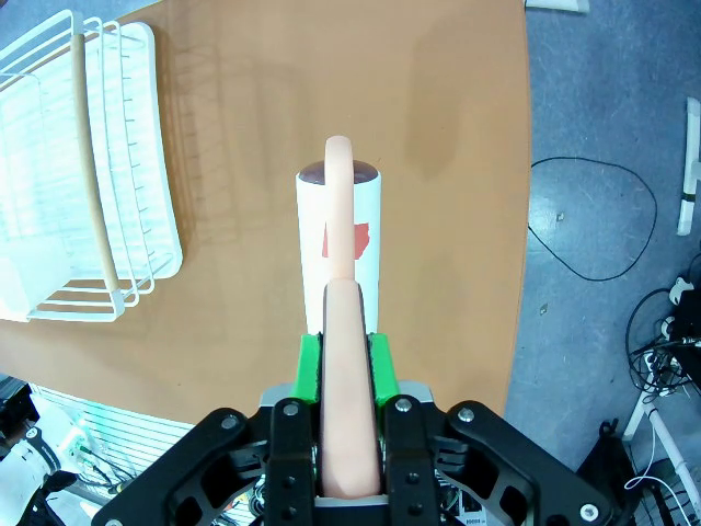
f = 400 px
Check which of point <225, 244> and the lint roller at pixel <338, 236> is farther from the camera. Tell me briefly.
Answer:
Point <225, 244> lies farther out.
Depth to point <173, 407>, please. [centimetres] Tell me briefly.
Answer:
Maybe 56.7 centimetres.
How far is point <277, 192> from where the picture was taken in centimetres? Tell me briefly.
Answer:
It's 41.5 centimetres away.
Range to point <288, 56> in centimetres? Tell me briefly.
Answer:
It's 36.1 centimetres away.
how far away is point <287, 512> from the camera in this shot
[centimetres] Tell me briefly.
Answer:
Close to 7.6 centimetres.
